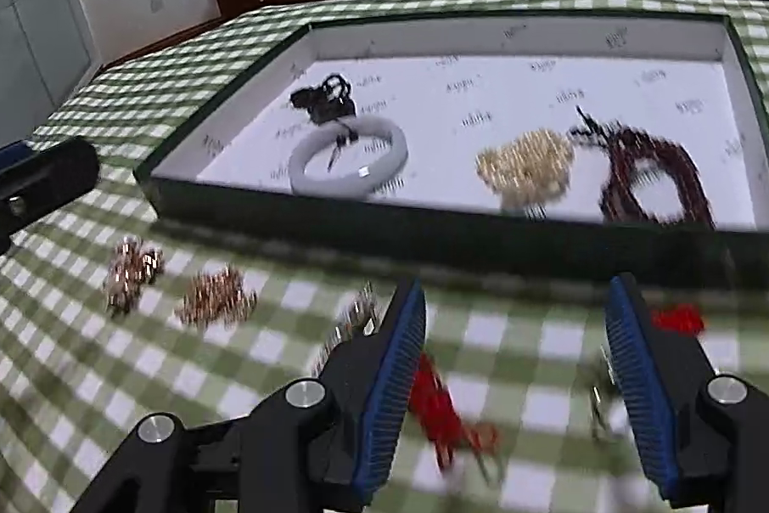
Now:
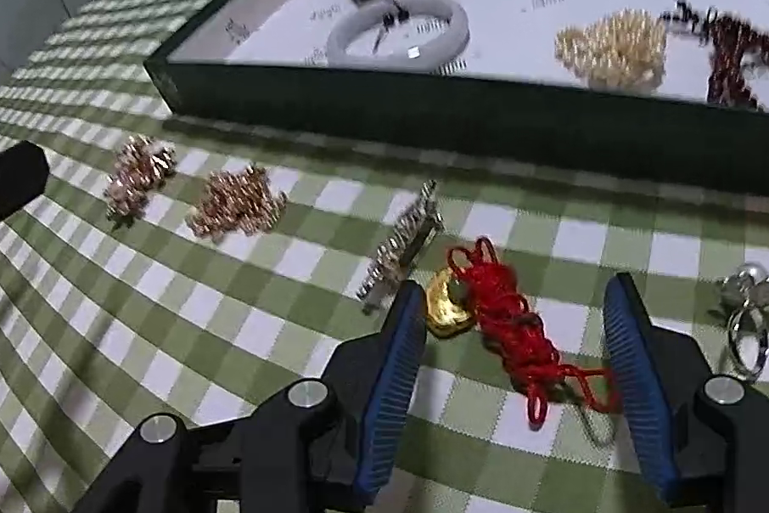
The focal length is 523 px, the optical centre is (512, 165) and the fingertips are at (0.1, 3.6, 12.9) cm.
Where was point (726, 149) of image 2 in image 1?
[616, 247]
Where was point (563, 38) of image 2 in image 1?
[482, 159]
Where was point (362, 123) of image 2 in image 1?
[317, 232]
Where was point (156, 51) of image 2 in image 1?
[142, 162]
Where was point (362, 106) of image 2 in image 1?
[317, 217]
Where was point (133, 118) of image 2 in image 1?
[124, 218]
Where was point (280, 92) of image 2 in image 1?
[249, 203]
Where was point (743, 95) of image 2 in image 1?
[632, 203]
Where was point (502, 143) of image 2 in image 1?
[428, 250]
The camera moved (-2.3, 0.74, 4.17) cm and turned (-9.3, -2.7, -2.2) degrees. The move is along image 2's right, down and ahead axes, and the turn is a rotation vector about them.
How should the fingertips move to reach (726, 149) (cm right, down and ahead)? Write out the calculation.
Match in image 1: (616, 247)
Lens distortion: too large to triangulate
Depth by eye ≈ 14.7 cm
Right of the camera ≈ 6.4 cm
Down from the camera ≈ -0.5 cm
Offset = (right, down, depth) - fingertips = (6.4, -0.5, 14.7) - (0.1, 3.6, 12.9) = (6.3, -4.1, 1.8) cm
Between the fingers? no
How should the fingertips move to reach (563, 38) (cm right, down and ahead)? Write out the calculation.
Match in image 1: (482, 159)
Lens distortion: small
Without the rotation = (482, 159) rotated by (9.3, 2.7, 2.2) degrees = (508, 73)
Shift in x = 508 - 563 = -55 px
Pixels from centre = 508 - 512 = -4 px
Depth = (focal length · move right - pixels from centre · move ahead) / shift = (523 · (-2.3) - (-4) · 4.17) / (-55) = (-1202.9 - (-16.68)) / (-55) = -1186.22 / (-55) = 21.6 cm
Right of the camera ≈ 2.1 cm
Down from the camera ≈ -5.4 cm
Offset = (right, down, depth) - fingertips = (2.1, -5.4, 21.6) - (0.1, 3.6, 12.9) = (2.0, -9.0, 8.7) cm
Between the fingers? no
